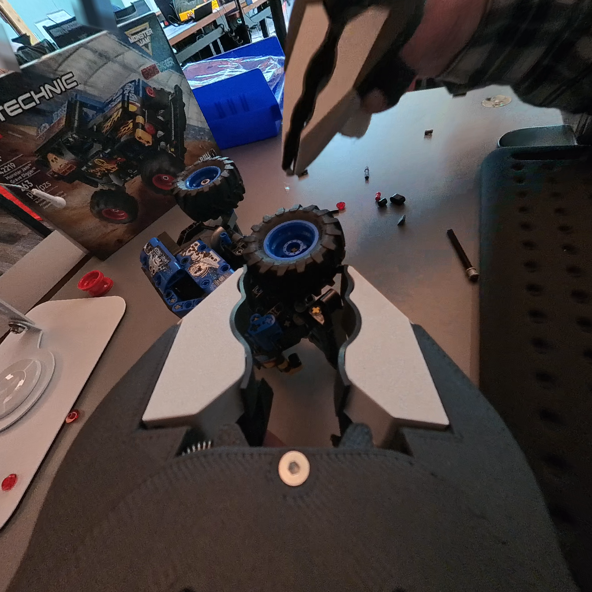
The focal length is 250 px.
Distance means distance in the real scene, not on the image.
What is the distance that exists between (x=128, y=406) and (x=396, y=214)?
28.9 cm

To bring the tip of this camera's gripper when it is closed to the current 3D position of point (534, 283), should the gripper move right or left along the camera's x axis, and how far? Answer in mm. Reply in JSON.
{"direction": "right", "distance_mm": 169}

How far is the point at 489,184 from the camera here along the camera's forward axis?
0.247m

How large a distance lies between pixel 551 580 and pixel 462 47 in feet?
0.964

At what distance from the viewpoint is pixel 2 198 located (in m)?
1.337

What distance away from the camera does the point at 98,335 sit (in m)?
0.277

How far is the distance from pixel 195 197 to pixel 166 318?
0.147 metres

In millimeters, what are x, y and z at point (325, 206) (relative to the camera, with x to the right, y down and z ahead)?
(37, -114, 315)

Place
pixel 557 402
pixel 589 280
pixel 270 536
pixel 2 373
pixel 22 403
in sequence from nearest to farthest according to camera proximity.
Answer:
1. pixel 270 536
2. pixel 557 402
3. pixel 589 280
4. pixel 22 403
5. pixel 2 373

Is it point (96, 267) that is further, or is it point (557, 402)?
point (96, 267)

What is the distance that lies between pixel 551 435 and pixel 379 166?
1.060 feet

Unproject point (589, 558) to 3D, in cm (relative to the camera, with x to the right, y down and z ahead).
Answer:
(12.3, 11.0, 10.4)

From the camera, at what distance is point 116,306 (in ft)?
0.976

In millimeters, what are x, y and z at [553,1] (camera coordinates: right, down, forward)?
(175, -201, 169)

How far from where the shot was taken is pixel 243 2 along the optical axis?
2.209 metres

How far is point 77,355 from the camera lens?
266 mm

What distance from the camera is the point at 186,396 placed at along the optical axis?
0.067 meters

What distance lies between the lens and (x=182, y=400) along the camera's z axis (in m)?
0.066

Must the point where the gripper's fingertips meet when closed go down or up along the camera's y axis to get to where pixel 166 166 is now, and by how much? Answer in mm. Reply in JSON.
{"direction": "up", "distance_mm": 181}

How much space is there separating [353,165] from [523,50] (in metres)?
0.186

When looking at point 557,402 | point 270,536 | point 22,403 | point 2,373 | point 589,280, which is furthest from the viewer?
point 2,373

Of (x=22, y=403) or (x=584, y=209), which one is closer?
(x=584, y=209)

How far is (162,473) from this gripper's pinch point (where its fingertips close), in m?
0.118

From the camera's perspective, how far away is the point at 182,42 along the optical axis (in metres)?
1.867

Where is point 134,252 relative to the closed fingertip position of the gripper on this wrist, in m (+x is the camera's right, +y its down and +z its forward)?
(-0.235, -0.048, 0.209)

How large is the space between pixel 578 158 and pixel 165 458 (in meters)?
0.378
